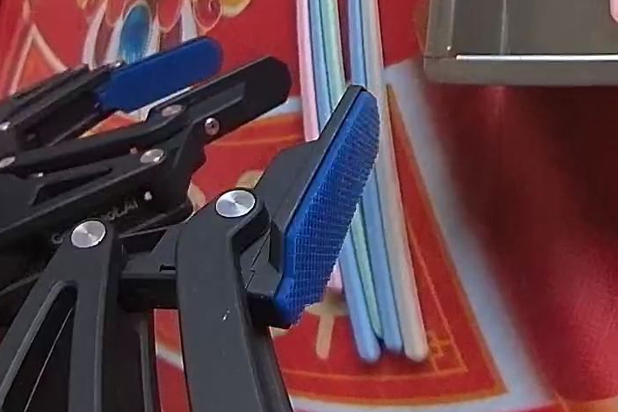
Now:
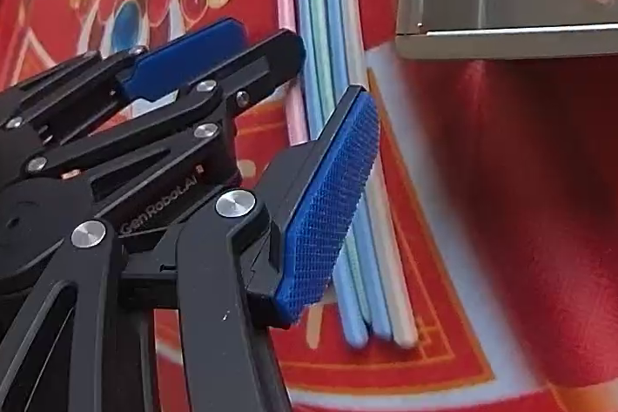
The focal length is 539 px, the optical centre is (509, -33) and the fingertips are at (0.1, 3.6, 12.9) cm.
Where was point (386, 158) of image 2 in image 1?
[403, 173]
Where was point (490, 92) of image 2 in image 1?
[511, 115]
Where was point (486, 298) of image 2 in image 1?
[500, 314]
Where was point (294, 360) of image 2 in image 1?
[302, 369]
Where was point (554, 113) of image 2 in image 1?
[574, 138]
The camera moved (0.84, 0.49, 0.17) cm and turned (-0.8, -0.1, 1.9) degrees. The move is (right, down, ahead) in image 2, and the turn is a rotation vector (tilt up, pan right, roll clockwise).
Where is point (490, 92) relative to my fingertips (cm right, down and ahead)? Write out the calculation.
Same point in image 1: (511, 115)
Lens distortion: small
Without the rotation = (511, 115) rotated by (0.8, 0.1, -1.9) degrees = (517, 107)
Shift in x = 517 - 490 = 27 px
Pixels from centre = 517 - 509 = 8 px
Depth = (focal length * move right - pixels from centre * move ahead) / shift = (539 * 0.84 - 8 * 0.17) / 27 = (452.76 - 1.36) / 27 = 451.4 / 27 = 16.7 cm
Right of the camera = (x - centre x) * depth / focal length = (490 - 509) * 16.7 / 539 = -0.6 cm
Down from the camera = (y - centre y) * depth / focal length = (92 - (-33)) * 16.7 / 539 = 3.9 cm
Offset = (right, down, depth) - fingertips = (-0.6, 3.9, 16.7) - (0.1, 3.6, 12.9) = (-0.7, 0.3, 3.8) cm
Between the fingers? no
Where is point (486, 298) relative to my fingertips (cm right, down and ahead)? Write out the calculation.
Same point in image 1: (500, 314)
Lens distortion: too large to triangulate
Depth by eye ≈ 15.0 cm
Right of the camera ≈ -0.8 cm
Down from the camera ≈ 10.7 cm
Offset = (right, down, depth) - fingertips = (-0.8, 10.7, 15.0) - (0.1, 3.6, 12.9) = (-0.9, 7.1, 2.1) cm
Between the fingers? no
